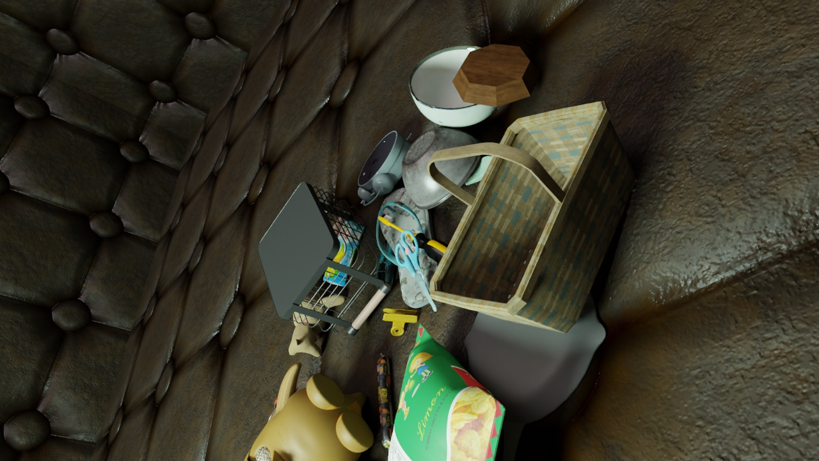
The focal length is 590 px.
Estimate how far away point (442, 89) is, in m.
0.899
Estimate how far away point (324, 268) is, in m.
0.948
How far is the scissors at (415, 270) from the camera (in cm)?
86.8
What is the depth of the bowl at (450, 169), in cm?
92.6
